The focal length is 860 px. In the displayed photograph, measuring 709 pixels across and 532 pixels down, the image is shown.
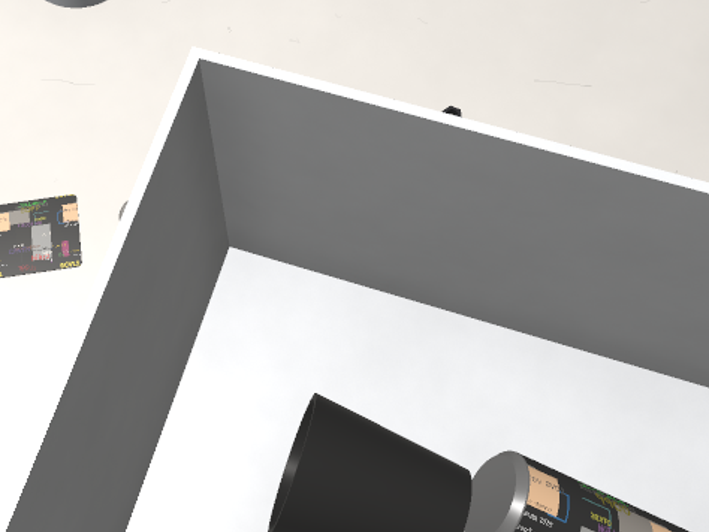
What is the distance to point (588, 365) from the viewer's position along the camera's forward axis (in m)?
0.558

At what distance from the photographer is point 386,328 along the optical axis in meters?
0.556

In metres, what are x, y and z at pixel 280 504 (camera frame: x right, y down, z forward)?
(-0.036, 0.117, 0.418)

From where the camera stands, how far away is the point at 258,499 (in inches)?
20.15

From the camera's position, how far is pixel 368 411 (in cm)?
53.6

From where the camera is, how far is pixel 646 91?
2.089 ft

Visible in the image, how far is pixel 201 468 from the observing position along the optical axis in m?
0.515

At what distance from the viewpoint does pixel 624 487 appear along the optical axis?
533 millimetres

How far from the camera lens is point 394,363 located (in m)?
0.548

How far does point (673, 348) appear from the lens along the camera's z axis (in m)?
0.517

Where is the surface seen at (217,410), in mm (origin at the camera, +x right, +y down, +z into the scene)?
(-85, 90, 529)

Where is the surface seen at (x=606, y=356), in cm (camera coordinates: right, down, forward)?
(15.7, 5.7, 55.9)
